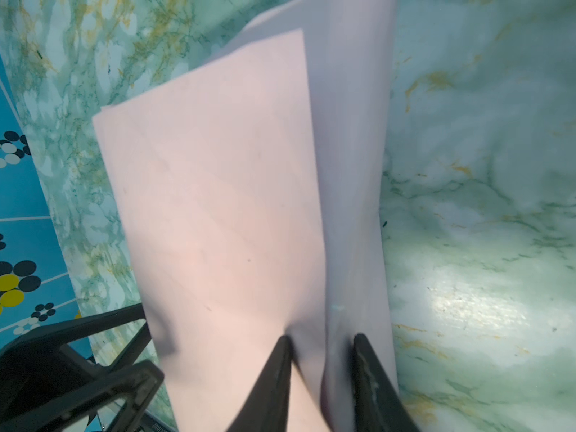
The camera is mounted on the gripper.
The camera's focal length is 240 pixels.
From where the picture was taken, the paper near x=217, y=188 is about 8.9 cm away.
From where the picture was taken, the spot at x=524, y=406 is about 11.3 cm away.
From where the picture was taken, the spot at x=462, y=109 is about 10.2 cm away.
From where the picture was taken, the spot at x=505, y=109 is about 9.2 cm away.
